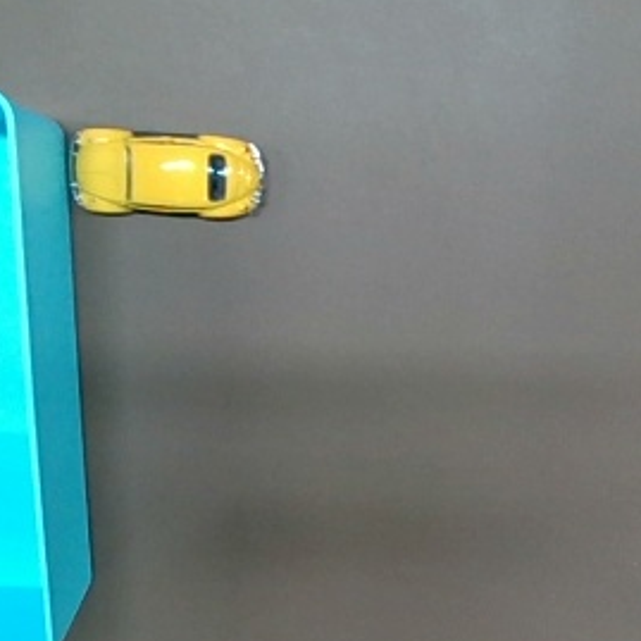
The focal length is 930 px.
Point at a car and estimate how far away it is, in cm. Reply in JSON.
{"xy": [167, 172], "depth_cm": 51.8}
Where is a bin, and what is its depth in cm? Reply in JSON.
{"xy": [58, 384], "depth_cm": 53.2}
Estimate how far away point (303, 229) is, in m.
0.555
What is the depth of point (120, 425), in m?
0.589
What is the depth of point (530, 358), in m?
0.574
